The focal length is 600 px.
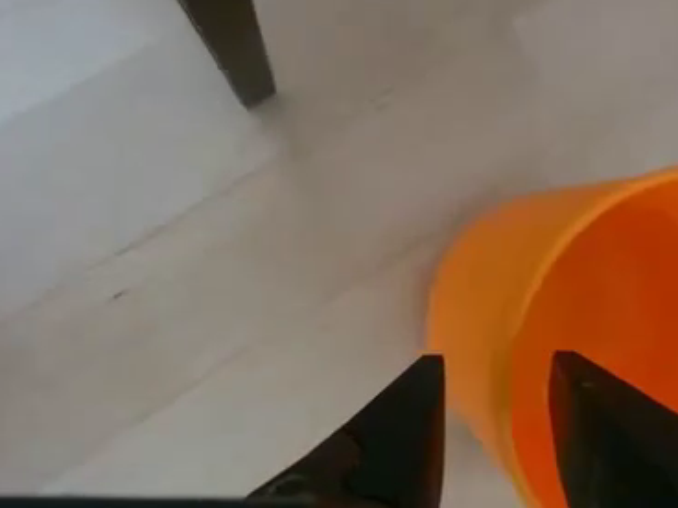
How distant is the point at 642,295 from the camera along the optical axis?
17.4 centimetres

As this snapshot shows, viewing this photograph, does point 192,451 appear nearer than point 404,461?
No

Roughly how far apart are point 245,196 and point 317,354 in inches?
2.16

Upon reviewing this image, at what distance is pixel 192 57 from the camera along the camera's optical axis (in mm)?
187

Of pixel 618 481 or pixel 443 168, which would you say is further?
pixel 443 168

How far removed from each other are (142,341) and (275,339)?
0.039m

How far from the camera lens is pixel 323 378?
0.196 meters

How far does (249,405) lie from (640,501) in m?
0.149

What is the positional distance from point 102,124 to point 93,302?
2.06 inches

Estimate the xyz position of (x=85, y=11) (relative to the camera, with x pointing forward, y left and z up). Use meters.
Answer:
(0.184, 0.071, 0.069)

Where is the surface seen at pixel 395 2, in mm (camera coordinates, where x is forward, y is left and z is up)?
(192, -19, 80)

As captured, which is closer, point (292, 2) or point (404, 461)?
point (404, 461)

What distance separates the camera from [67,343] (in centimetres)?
18.8

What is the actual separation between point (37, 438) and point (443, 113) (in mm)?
159

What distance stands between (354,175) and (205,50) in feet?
0.188

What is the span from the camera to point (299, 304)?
194 mm

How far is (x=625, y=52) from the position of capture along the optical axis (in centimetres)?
20.1

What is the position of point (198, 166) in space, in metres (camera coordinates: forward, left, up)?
(0.189, 0.041, 0.026)

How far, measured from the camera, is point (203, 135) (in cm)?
18.9

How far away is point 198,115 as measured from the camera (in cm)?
18.8

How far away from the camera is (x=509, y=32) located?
0.196 m
